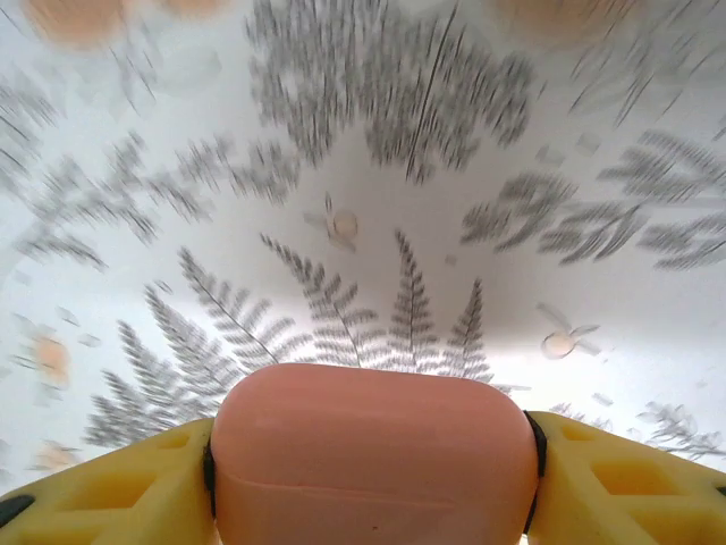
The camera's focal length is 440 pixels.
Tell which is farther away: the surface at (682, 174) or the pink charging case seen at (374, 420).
the surface at (682, 174)
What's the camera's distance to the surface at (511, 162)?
12.5 cm
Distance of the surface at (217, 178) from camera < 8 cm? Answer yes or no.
no
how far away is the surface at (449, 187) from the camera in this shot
12.9 cm
